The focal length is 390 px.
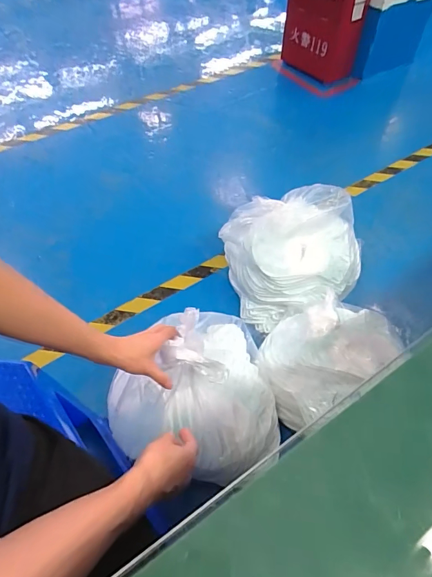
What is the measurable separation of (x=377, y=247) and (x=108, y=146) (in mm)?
1114

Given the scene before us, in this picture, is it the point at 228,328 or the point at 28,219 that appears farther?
the point at 28,219

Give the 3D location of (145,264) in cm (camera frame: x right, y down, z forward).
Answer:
(-24.5, -8.4, 135.7)

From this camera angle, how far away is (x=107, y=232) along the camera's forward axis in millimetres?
1398

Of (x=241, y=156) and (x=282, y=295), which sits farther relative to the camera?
(x=241, y=156)

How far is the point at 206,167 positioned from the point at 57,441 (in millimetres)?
1355

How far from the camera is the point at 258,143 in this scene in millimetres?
1661

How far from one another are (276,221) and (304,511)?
693mm

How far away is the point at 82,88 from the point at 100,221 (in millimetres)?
1033

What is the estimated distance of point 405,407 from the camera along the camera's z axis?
0.920 meters

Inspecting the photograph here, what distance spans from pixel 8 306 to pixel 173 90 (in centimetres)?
176.8

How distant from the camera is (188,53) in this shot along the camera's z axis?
6.963ft

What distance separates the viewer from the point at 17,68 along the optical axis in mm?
2050

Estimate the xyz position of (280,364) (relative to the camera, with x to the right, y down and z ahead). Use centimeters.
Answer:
(14.9, 17.5, 90.3)

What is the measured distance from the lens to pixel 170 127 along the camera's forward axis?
1717 millimetres

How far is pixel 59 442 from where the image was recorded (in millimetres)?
421

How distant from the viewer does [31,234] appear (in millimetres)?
1378

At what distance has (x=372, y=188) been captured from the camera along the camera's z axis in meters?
1.494

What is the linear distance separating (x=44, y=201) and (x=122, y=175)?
0.305 meters

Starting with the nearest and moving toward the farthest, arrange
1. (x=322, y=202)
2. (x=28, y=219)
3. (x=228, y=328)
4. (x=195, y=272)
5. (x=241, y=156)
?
(x=228, y=328), (x=322, y=202), (x=195, y=272), (x=28, y=219), (x=241, y=156)

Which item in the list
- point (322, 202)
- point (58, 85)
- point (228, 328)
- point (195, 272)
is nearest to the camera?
point (228, 328)

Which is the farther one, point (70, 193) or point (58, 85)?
point (58, 85)

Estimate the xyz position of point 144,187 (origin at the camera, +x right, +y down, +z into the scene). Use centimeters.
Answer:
(-27.1, -38.4, 148.9)
